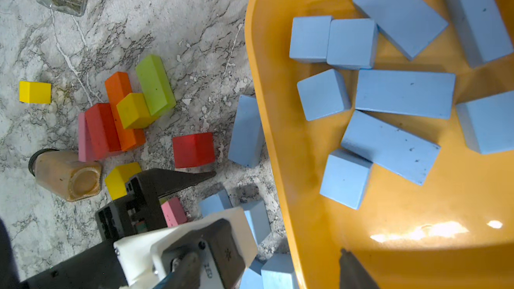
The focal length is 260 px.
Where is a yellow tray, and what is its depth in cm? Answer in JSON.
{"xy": [507, 254], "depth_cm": 17.2}
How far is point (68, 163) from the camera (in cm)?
34.6
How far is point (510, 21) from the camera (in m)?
0.16
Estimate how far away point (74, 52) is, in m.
0.39
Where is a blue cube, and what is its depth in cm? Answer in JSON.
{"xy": [347, 169], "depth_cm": 18.6}
